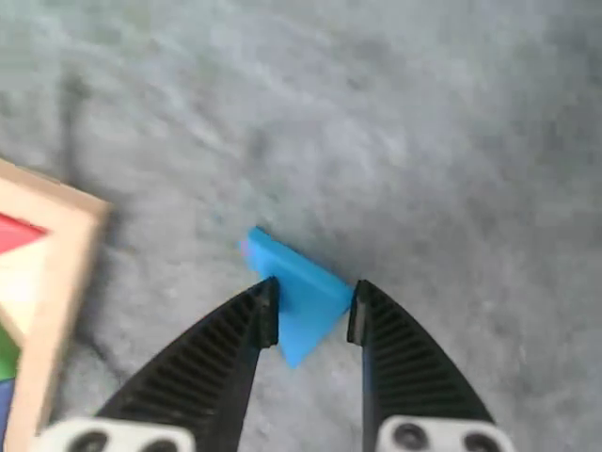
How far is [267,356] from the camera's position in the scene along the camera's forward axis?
0.136m

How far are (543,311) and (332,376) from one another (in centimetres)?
6.7

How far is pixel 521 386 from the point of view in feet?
0.456

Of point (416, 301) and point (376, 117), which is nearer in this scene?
point (376, 117)

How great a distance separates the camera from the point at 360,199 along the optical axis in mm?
113

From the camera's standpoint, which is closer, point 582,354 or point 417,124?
point 417,124

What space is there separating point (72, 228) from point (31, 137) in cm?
2.5

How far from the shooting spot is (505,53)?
98 mm

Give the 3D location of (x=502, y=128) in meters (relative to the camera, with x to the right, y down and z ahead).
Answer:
(0.050, -0.023, 0.105)

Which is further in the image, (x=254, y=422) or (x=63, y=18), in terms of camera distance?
(x=254, y=422)

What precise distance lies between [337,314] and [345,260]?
0.051 feet

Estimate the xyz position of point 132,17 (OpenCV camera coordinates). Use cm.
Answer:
(-3.7, -4.5, 9.6)

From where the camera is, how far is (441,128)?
105mm

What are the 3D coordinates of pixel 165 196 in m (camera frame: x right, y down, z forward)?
(-0.035, -0.007, 0.113)

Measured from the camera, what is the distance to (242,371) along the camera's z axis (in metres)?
0.098

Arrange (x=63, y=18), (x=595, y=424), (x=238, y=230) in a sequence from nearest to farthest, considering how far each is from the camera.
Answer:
(x=63, y=18) → (x=238, y=230) → (x=595, y=424)

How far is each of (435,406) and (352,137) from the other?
63mm

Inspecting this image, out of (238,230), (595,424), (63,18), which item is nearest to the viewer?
(63,18)

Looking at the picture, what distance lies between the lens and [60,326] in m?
0.120

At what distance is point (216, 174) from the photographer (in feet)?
0.364

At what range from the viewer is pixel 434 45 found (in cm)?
9.7

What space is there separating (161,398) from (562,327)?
0.116m

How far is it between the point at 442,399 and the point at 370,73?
72mm
